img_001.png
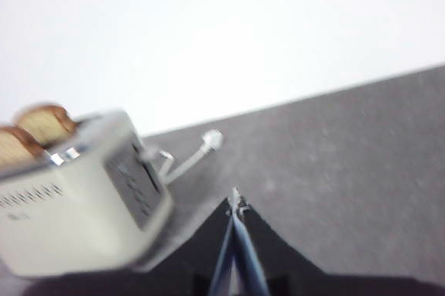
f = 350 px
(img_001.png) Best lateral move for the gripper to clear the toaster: right.
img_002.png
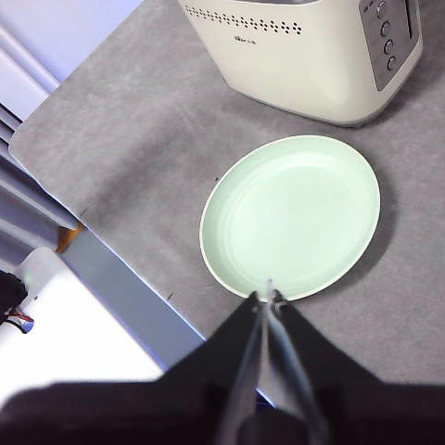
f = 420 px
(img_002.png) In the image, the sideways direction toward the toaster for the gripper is right.
